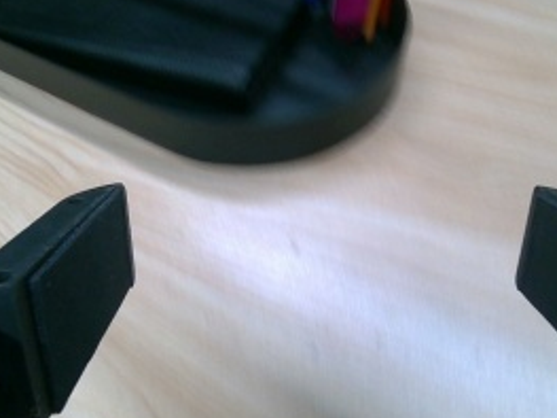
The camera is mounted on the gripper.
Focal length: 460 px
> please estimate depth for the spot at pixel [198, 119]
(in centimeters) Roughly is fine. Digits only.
19
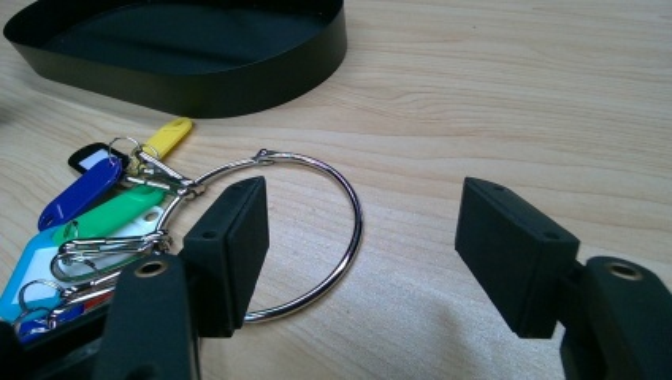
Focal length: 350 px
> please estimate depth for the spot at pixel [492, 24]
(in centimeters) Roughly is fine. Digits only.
25
